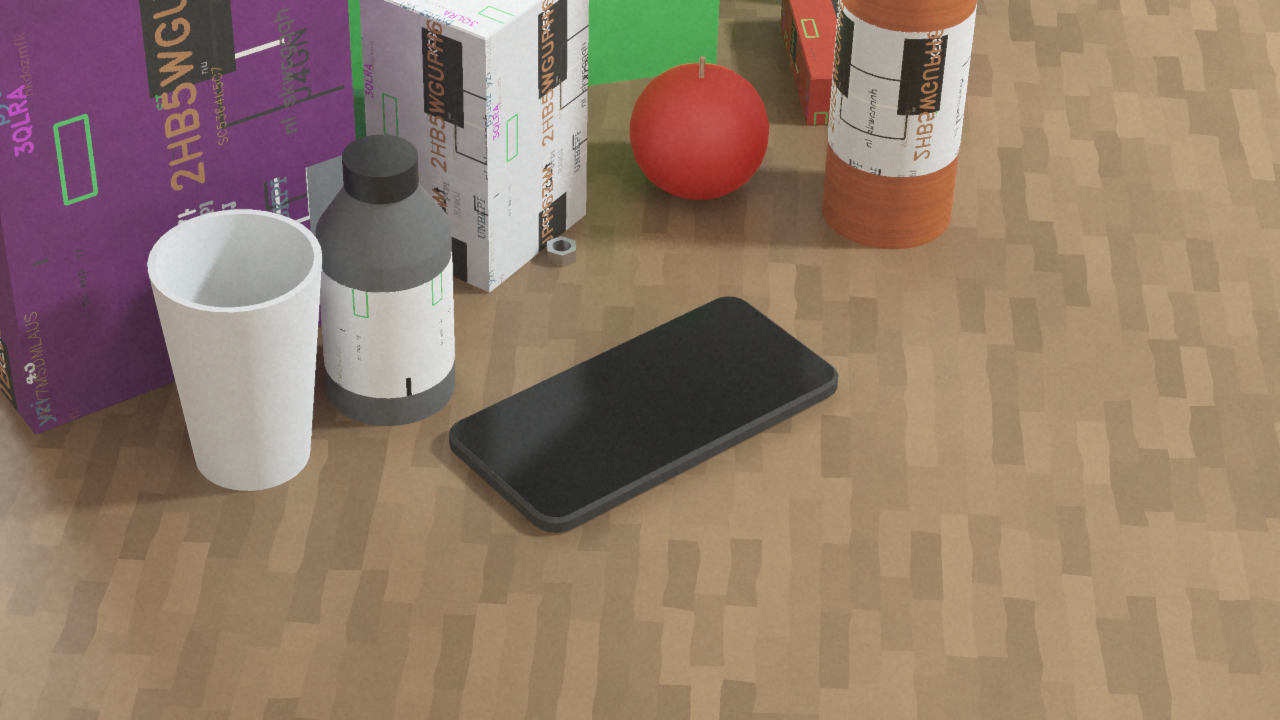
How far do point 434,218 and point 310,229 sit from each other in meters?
0.079

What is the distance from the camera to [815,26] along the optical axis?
1283 millimetres

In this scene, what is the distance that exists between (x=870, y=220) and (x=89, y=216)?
0.356 meters

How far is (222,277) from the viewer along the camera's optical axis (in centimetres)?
104.0

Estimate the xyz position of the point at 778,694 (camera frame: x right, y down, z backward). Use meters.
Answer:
(0.051, 0.124, -0.965)

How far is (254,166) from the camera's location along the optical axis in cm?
106.0

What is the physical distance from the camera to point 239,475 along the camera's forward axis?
1.040 meters

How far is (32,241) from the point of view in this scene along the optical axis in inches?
39.98

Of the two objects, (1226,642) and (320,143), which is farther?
(320,143)

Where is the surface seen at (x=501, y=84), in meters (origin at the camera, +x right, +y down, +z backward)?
(-0.058, -0.116, -1.094)

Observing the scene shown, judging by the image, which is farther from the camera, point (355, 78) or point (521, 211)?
point (355, 78)

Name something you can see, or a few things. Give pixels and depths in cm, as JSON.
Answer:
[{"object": "nut", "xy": [561, 251], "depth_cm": 116.7}, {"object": "phone", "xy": [641, 413], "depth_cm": 107.7}]

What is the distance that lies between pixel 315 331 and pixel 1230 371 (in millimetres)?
396

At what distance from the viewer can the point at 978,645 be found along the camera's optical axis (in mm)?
987

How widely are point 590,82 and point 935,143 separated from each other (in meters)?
0.208

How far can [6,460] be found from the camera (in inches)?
41.63

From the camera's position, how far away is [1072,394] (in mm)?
1107

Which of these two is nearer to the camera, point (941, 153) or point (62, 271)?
point (62, 271)
